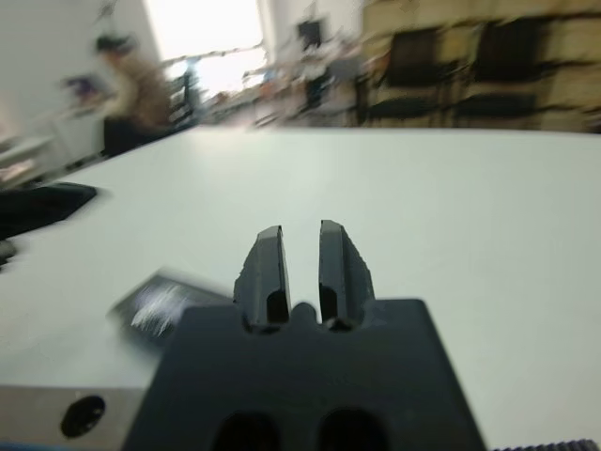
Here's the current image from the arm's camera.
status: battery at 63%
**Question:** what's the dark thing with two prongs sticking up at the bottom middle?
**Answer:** that's the gripper, with its two fingers pointing away from the camera.

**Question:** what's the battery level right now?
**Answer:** the battery is at 63%.

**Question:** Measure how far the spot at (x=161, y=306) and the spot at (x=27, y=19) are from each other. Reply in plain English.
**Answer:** approx 358.0cm

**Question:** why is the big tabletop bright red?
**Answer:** the tabletop isn't red, it's white.

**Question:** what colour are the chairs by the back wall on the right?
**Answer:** black or very dark

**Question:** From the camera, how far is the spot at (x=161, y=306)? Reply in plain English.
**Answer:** I'd estimate 23.1cm.

